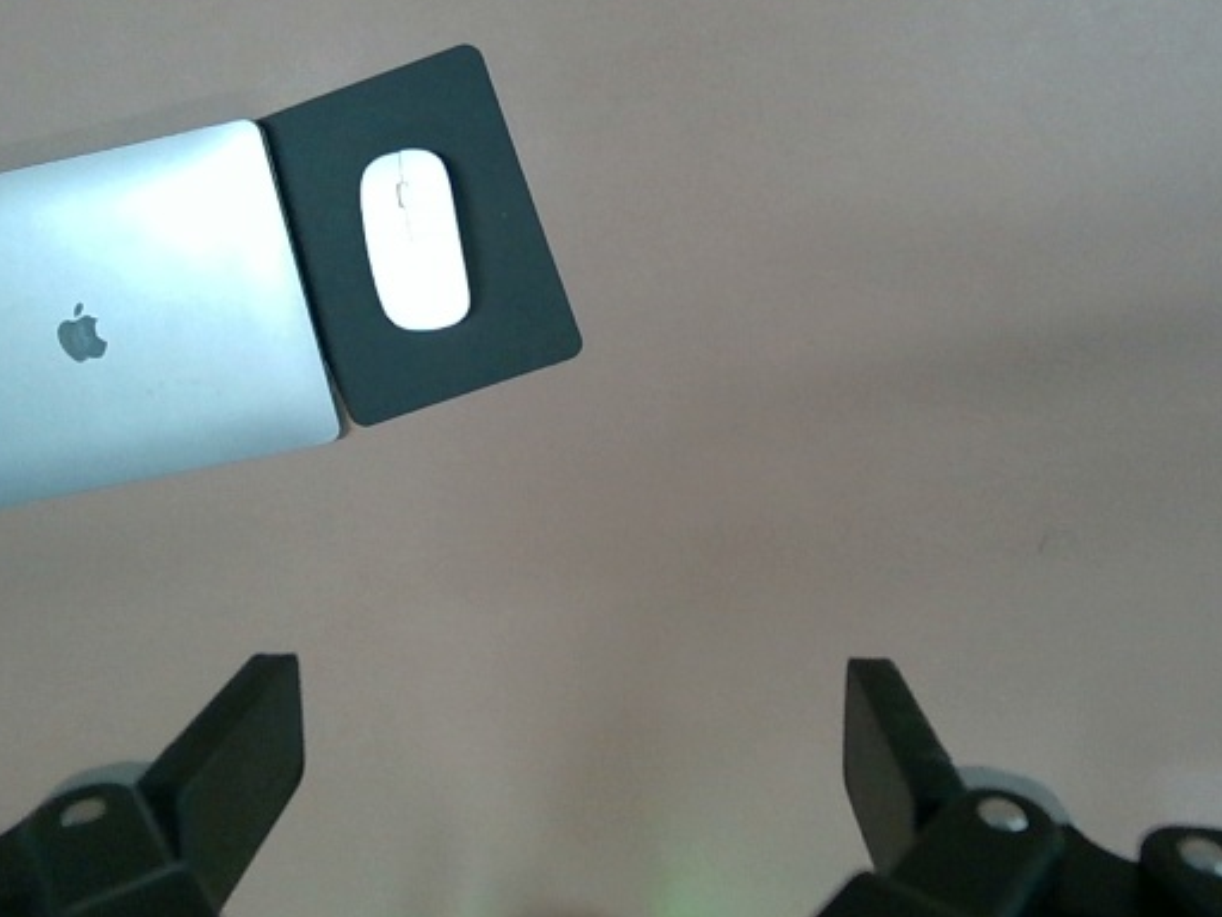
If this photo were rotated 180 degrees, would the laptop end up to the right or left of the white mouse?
right
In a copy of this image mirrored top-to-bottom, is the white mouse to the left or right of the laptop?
right
